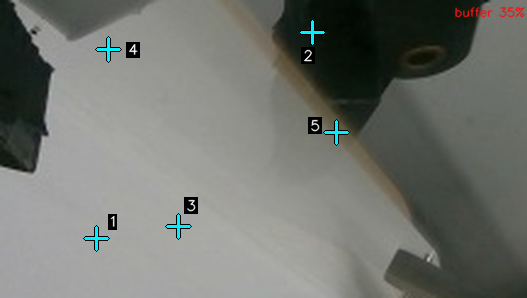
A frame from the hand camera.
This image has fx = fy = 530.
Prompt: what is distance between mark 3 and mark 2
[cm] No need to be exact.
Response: 21

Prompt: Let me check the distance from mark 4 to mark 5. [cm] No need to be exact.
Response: 10

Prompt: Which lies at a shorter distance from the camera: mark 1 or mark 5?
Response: mark 5

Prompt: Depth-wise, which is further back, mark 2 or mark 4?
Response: mark 4

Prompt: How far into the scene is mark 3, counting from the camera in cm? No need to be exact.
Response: 27

